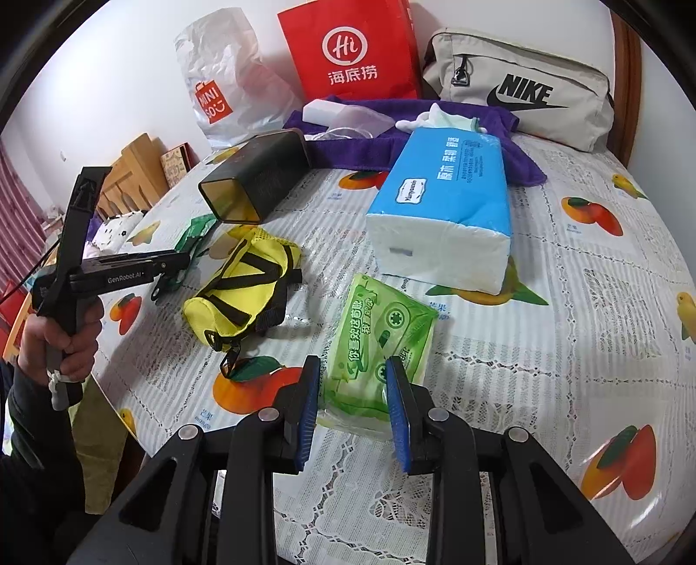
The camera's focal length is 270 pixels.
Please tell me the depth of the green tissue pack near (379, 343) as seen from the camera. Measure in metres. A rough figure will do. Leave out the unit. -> 0.12
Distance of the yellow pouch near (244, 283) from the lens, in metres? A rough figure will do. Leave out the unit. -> 0.20
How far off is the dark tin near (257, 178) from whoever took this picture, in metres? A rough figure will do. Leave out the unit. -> 0.24
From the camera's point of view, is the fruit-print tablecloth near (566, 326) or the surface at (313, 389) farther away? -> fruit-print tablecloth near (566, 326)
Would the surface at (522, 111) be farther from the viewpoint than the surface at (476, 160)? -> Yes.
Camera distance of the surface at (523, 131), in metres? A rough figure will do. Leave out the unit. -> 0.32
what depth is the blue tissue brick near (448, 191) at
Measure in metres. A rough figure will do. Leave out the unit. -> 0.15
